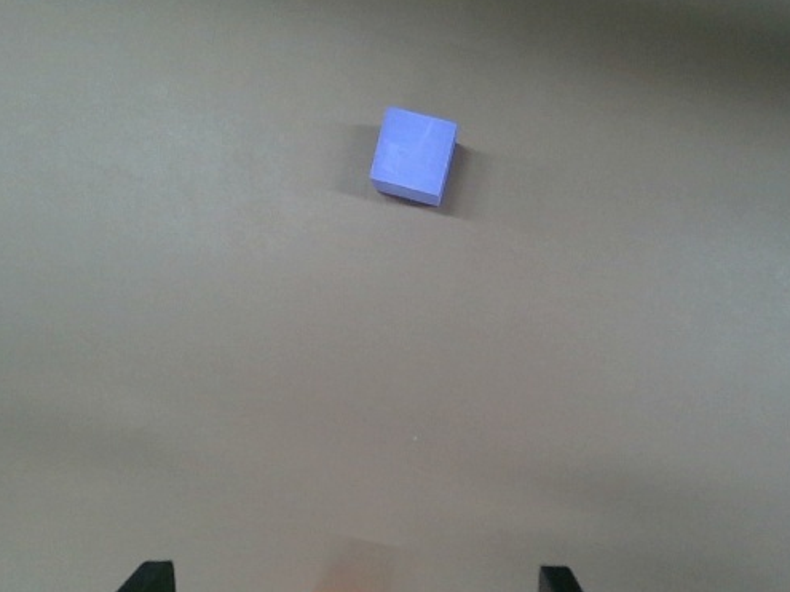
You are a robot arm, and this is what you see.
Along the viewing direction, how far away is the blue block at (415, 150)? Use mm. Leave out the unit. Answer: 500
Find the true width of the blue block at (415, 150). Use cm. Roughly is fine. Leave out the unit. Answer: 6
